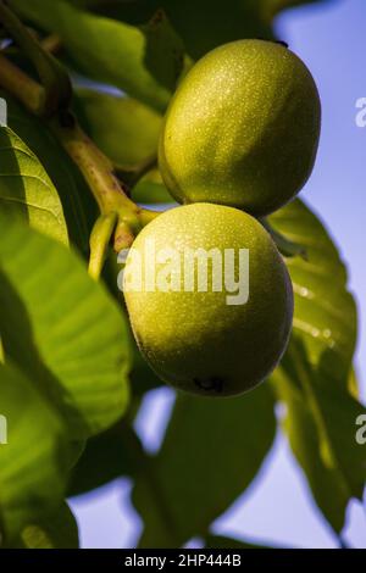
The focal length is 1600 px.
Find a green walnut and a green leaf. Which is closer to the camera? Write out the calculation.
Green walnut: pixel (209, 299), depth ≈ 37.7 cm
Green leaf: pixel (319, 293), depth ≈ 51.6 cm
Comparison: 37.7 < 51.6
Closer: green walnut
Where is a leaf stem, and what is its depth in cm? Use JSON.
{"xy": [100, 243], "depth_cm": 39.0}
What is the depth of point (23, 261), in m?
0.332
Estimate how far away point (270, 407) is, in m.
0.559
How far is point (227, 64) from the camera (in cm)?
40.8
